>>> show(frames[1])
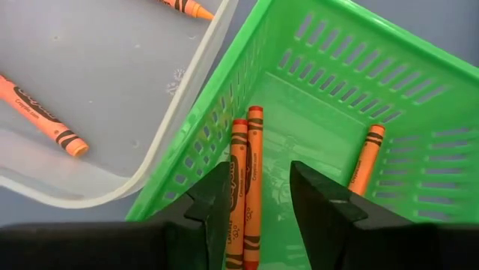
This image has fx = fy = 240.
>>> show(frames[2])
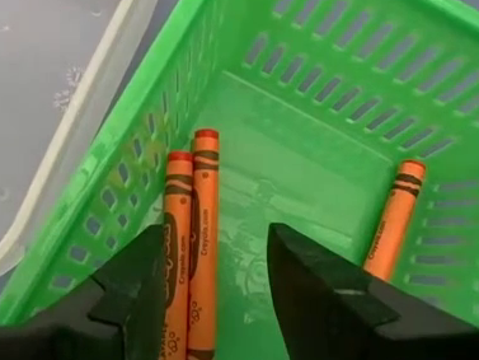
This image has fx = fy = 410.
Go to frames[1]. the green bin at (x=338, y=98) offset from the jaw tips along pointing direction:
49 millimeters.
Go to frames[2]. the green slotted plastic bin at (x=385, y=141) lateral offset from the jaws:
Right by 62 millimeters.
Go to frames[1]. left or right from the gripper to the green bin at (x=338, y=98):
Right.
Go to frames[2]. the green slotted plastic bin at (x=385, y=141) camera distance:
148 millimeters.
